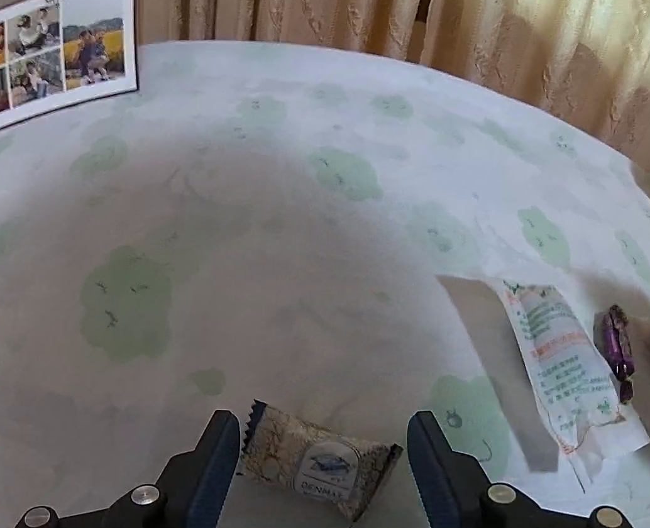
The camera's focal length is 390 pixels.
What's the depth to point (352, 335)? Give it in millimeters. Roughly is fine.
164 millimetres.
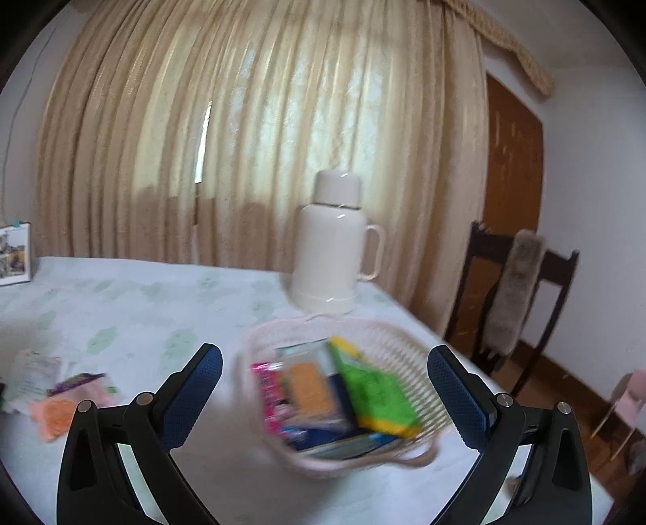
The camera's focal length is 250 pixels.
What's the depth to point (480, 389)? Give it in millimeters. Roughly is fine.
68 millimetres.
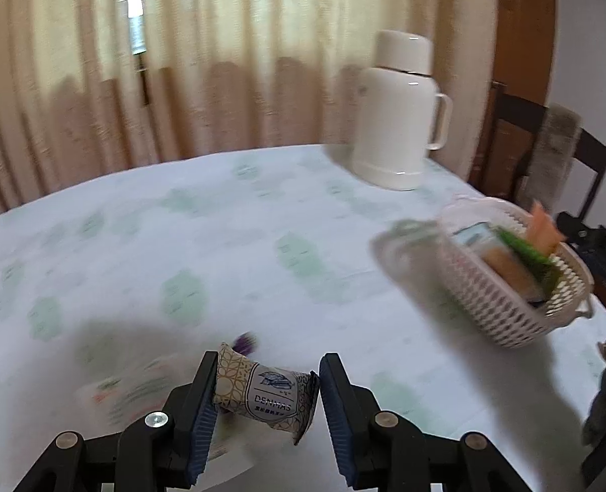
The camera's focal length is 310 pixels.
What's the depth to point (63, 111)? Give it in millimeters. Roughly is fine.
633 millimetres.
